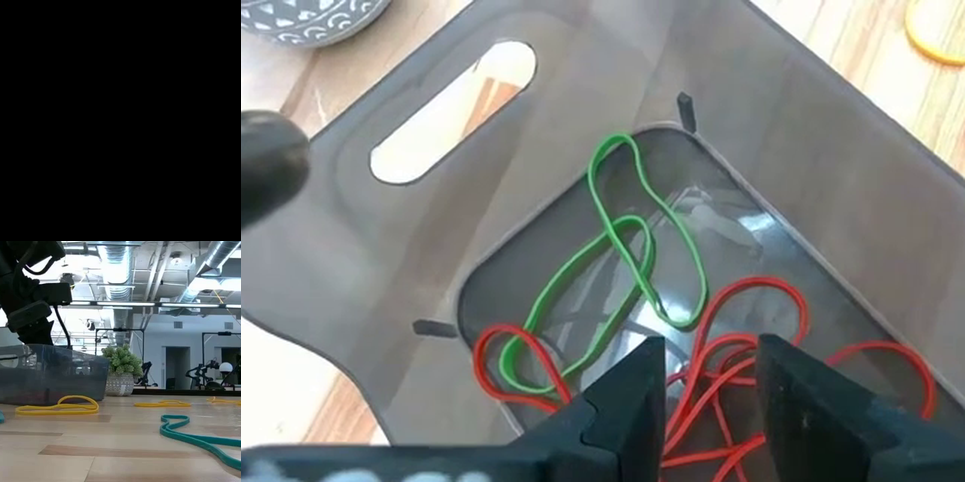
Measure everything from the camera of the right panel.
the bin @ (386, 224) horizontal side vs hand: Left.
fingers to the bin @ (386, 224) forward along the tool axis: 10.7 centimetres.
